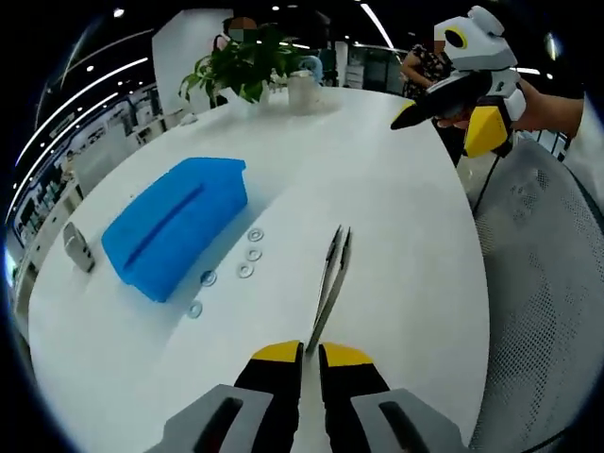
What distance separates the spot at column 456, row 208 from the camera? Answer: Maybe 21.8 centimeters.
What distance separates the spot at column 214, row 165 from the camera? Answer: Maybe 21.5 centimeters.
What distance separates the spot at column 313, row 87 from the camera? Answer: Maybe 47.0 centimeters.
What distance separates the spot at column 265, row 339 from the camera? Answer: Maybe 12.9 centimeters.
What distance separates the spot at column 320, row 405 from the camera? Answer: Maybe 9.7 centimeters.
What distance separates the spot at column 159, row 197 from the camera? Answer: Maybe 20.0 centimeters.
